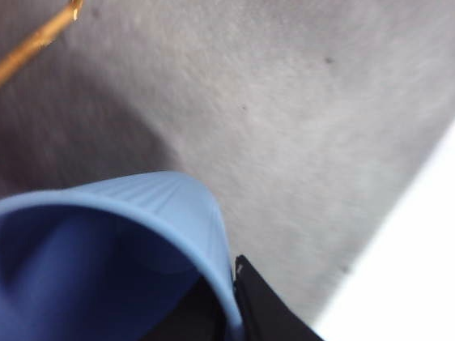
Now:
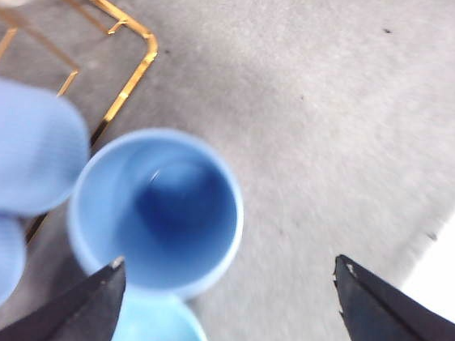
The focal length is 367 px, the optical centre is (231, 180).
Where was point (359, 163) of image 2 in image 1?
[291, 187]
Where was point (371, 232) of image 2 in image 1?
[293, 261]
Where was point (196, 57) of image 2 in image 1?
[132, 30]
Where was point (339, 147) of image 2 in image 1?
[274, 167]
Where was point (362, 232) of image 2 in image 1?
[285, 260]
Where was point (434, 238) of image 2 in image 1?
[346, 271]
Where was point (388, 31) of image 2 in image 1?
[329, 61]
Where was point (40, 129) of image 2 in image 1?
out of view
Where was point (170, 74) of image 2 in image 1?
[94, 42]
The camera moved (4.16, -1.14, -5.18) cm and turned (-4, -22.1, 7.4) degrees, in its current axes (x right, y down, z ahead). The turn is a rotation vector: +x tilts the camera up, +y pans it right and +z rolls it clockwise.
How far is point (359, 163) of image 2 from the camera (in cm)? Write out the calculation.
In image 1: (291, 187)
Lens distortion: small
Without the rotation = (291, 187) rotated by (4, 22.1, -7.4) degrees = (453, 141)
Parallax in x = 453 - 359 = 94 px
Pixels from centre = 453 - 231 = 222 px
Depth = (focal length × move right - pixels from centre × move ahead) / parallax = (367 × 4.16 - 222 × (-5.18)) / 94 = (1526.72 - (-1149.96)) / 94 = 2676.68 / 94 = 28.5 cm
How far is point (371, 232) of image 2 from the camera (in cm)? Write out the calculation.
In image 1: (293, 261)
Lens distortion: small
Without the rotation = (293, 261) rotated by (4, 22.1, -7.4) degrees = (466, 225)
Parallax in x = 466 - 371 = 95 px
Pixels from centre = 466 - 231 = 235 px
Depth = (focal length × move right - pixels from centre × move ahead) / parallax = (367 × 4.16 - 235 × (-5.18)) / 95 = (1526.72 - (-1217.3)) / 95 = 2744.02 / 95 = 28.9 cm
